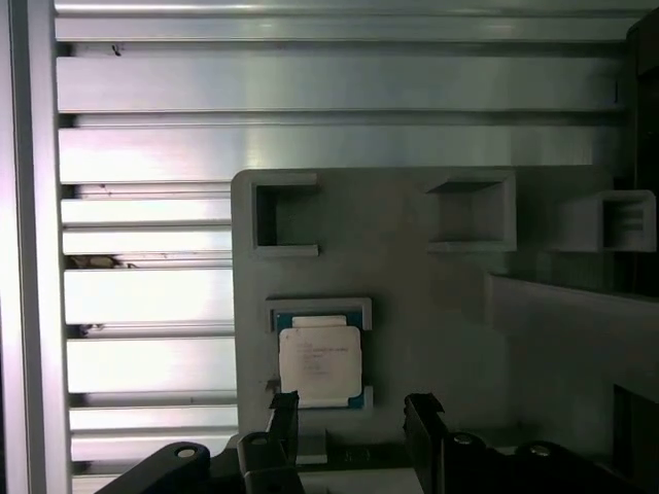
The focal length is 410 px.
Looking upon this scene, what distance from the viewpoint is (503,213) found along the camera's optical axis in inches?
7.58

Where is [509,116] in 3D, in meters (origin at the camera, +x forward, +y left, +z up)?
(0.234, -0.104, 0.078)

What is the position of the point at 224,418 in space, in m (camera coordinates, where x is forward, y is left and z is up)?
(0.235, 0.061, -0.097)

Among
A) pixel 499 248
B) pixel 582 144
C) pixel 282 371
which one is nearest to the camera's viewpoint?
pixel 499 248

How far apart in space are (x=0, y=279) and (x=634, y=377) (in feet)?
0.97

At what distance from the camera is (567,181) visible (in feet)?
0.76

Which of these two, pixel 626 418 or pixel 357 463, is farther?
pixel 626 418

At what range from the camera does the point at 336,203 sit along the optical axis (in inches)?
8.88

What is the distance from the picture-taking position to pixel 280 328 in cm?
21.5

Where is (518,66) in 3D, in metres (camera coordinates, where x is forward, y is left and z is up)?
(0.232, -0.109, 0.107)

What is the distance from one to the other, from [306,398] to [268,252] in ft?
0.27

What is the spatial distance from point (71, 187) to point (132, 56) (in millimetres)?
82

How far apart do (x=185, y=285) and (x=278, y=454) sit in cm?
15.2

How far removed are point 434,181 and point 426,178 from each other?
0.055 ft

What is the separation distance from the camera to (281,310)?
0.22 meters

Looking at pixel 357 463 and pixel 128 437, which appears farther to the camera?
pixel 128 437

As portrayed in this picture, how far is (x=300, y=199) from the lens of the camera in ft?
0.74

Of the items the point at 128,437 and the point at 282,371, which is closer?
the point at 282,371

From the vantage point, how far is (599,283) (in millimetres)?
234

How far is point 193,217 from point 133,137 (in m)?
0.06

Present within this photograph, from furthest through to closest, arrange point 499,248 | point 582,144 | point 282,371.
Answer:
point 582,144 → point 282,371 → point 499,248

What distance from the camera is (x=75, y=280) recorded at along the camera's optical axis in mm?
230

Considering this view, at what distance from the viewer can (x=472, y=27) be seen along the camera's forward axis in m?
0.23
